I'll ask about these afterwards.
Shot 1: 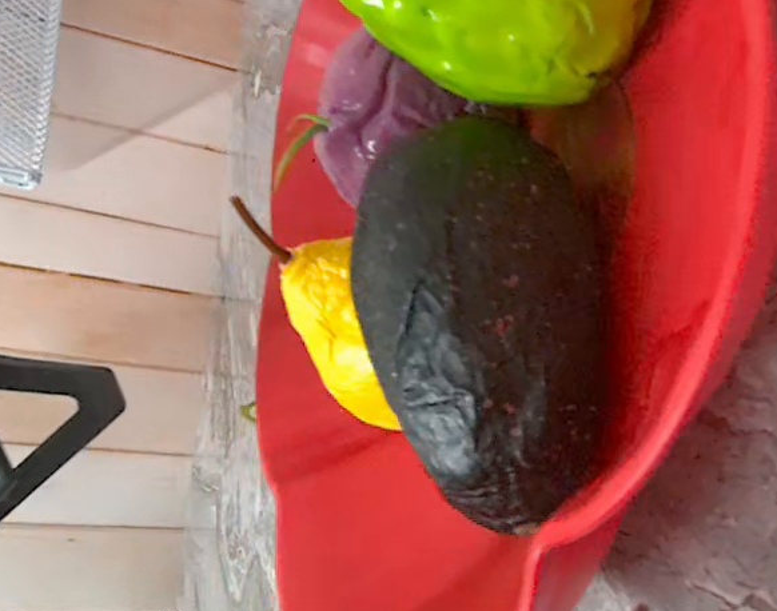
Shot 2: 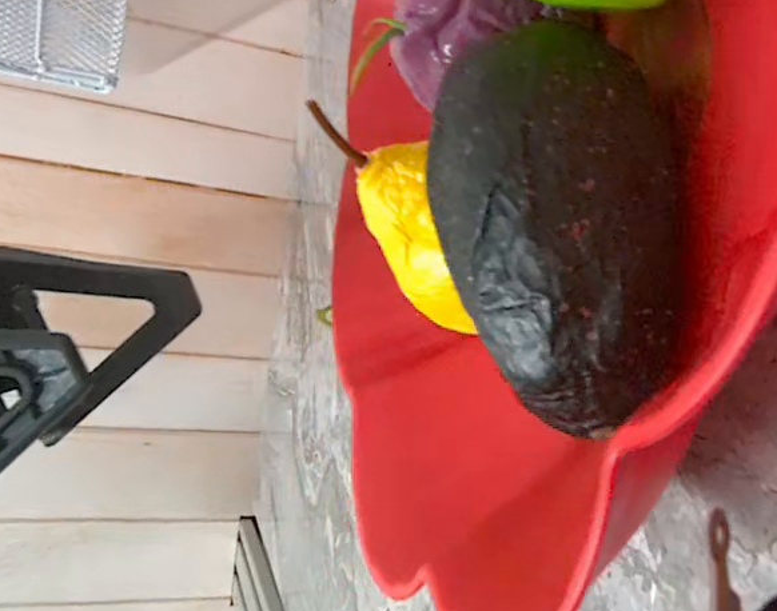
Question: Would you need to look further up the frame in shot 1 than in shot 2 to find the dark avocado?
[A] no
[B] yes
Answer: A

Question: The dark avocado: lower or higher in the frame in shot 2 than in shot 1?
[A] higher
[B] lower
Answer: A

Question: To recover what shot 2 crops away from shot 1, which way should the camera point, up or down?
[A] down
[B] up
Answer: B

